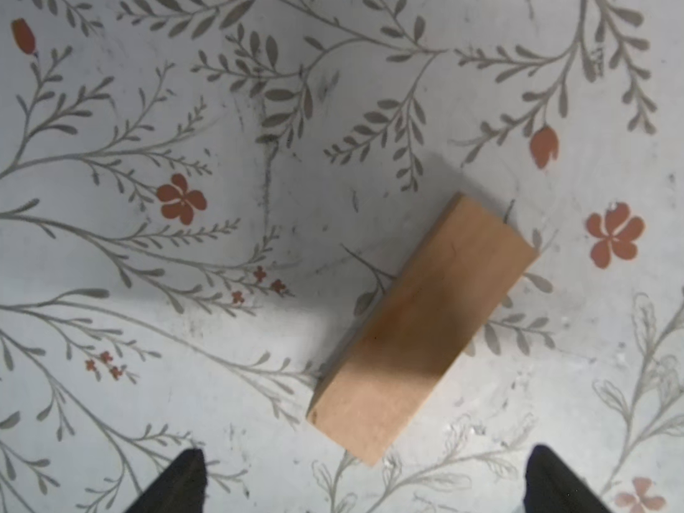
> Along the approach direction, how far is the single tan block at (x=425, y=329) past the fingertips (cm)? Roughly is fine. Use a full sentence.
The axial distance from the jaws to the single tan block at (x=425, y=329) is 3 centimeters.
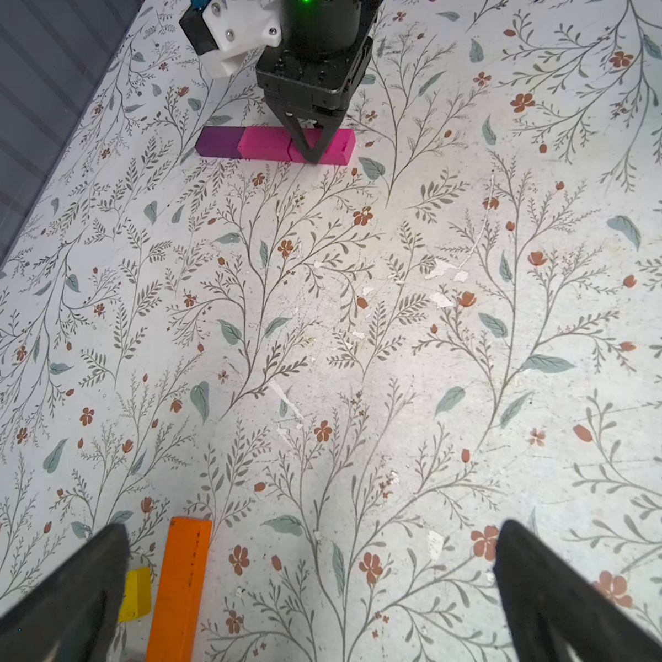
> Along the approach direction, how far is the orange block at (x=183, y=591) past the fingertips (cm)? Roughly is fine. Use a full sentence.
The axial distance from the jaws to the orange block at (x=183, y=591) is 9 centimeters.
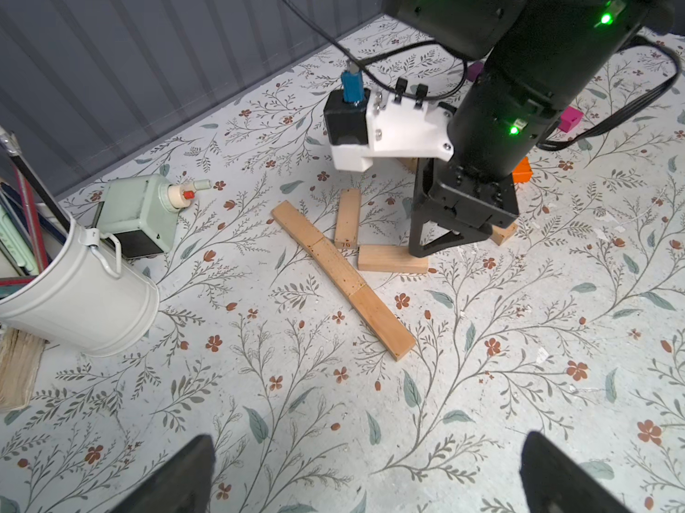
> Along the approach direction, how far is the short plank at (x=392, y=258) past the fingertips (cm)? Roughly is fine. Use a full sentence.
The axial distance from the jaws to the short plank at (x=392, y=258) is 24 centimeters.
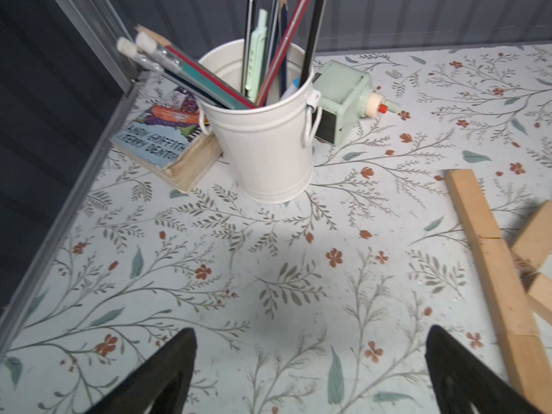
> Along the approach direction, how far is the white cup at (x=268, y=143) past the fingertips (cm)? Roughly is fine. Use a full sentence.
The axial distance from the jaws to the white cup at (x=268, y=143) is 13 centimeters.
